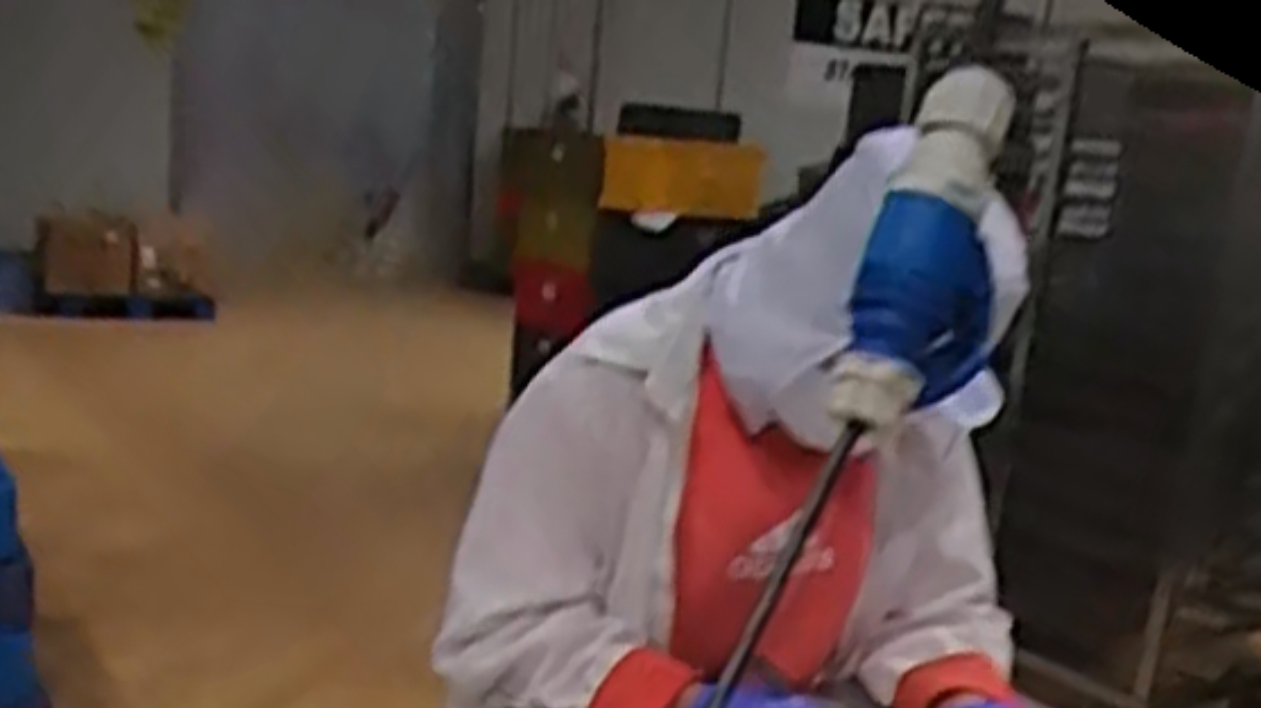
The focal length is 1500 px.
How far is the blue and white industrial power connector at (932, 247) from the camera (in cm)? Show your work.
Edges: (973, 65), (893, 426)
Real span ≈ 19.1 cm
Span in pixels = √((973 − 893)² + (426 − 65)²) = 370 px
Depth = focal length × real span / span in pixels = 1500 × 19.1 / 370 = 77.4 cm
